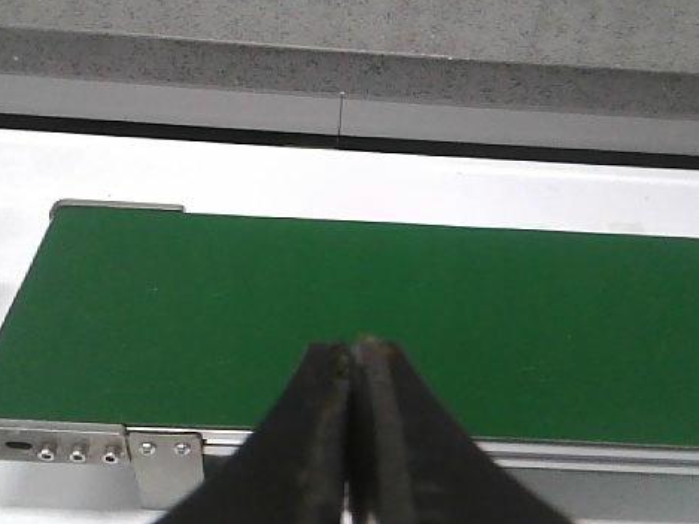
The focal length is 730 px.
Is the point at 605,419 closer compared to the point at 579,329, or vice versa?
the point at 605,419

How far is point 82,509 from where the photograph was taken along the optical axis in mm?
383

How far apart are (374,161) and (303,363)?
51.1 cm

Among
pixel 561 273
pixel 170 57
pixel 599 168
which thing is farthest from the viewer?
pixel 599 168

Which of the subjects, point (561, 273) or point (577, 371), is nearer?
point (577, 371)

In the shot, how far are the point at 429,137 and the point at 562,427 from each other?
0.317m

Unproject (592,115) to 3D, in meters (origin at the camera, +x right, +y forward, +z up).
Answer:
(0.195, 0.584, 0.118)

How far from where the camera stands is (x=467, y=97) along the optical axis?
577mm

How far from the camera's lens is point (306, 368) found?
0.351 feet

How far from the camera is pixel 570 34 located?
587 mm

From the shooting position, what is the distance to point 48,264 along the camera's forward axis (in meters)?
0.408

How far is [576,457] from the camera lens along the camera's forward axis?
14.01 inches

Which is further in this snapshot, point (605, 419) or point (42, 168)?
point (42, 168)

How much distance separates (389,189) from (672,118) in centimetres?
23.2

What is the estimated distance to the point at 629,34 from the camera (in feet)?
1.947

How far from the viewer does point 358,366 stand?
0.371 feet

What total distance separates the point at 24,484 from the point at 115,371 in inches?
3.44

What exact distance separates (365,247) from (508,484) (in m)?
0.359

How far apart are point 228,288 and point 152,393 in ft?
0.248

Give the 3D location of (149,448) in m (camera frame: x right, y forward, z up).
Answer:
(-0.093, 0.346, -0.086)

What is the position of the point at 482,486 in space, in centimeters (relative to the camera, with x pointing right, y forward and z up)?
(1.4, 7.7, -2.3)

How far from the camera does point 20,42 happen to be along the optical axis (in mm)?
548

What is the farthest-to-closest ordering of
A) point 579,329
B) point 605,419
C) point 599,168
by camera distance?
point 599,168 > point 579,329 > point 605,419
